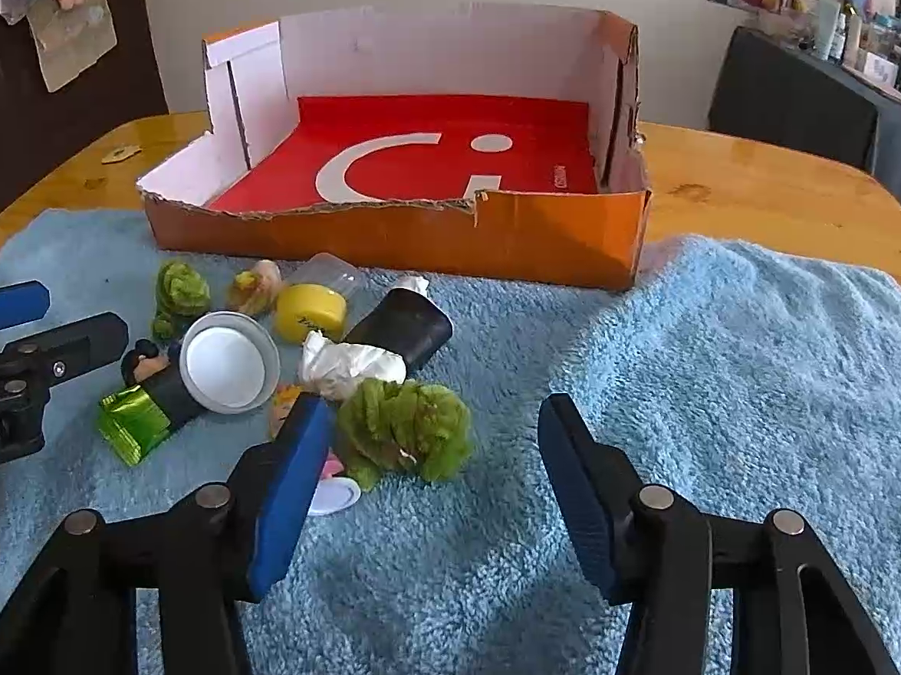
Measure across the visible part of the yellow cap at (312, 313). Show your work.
True size ≈ 2.9 cm
Endpoints: (275, 313), (346, 313)
Size in pixels = 346 - 275 = 71 px
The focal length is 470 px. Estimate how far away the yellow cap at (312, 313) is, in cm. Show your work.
Distance = focal length · true size / size in pixels = 470 · 2.9 / 71 = 19.2 cm
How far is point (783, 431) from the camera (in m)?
0.143
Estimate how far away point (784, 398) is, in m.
0.153
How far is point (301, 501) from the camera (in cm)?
8.8
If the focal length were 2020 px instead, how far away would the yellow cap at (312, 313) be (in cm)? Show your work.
Distance = focal length · true size / size in pixels = 2020 · 2.9 / 71 = 82.5 cm
